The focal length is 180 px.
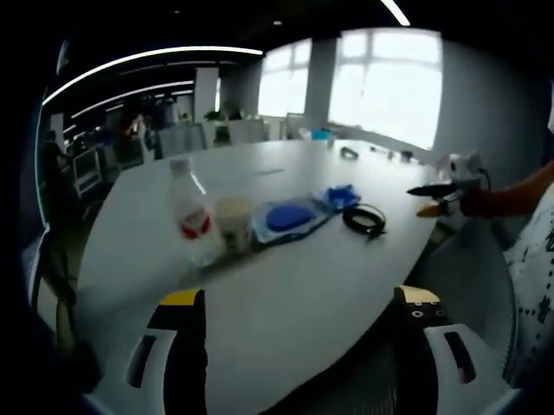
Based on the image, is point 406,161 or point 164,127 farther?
point 164,127

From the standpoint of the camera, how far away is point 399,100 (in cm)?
181.4

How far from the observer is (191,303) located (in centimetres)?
8.3

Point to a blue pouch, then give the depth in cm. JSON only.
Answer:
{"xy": [341, 197], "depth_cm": 51.3}

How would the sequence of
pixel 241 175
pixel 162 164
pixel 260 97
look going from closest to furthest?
pixel 241 175 < pixel 162 164 < pixel 260 97

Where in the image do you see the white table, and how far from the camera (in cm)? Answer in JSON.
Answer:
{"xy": [286, 276], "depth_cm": 28.1}

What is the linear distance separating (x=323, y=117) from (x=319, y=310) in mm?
3189

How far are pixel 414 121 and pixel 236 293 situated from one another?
259.1 cm

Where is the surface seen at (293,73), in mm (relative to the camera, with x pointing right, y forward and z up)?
(-27, 2959, 2838)

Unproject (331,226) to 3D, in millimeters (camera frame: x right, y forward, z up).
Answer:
(84, 413, -30)

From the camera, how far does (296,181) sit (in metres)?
0.630

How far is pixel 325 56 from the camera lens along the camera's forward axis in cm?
229.8

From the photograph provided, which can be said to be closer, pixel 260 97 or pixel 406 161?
pixel 406 161

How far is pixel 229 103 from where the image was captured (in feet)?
16.522

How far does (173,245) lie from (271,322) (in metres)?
0.243

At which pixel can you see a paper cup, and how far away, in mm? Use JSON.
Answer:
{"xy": [235, 224], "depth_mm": 272}

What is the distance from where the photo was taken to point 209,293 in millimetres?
233

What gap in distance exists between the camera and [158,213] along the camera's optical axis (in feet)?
1.284

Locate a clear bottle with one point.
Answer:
[192, 213]

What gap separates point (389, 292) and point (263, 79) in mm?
4877

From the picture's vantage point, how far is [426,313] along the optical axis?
66 mm

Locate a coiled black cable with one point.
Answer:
(364, 219)
